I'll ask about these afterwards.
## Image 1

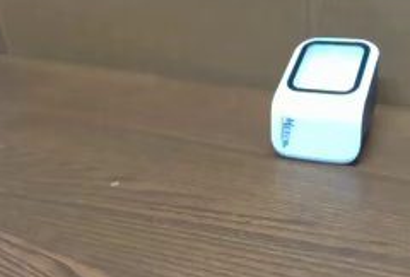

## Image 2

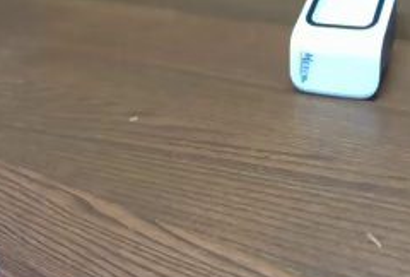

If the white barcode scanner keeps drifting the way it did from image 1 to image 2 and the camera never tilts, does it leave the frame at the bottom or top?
top

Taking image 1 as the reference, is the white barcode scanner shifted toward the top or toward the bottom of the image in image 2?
toward the top

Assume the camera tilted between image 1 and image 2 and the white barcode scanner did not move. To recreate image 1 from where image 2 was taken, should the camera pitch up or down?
up

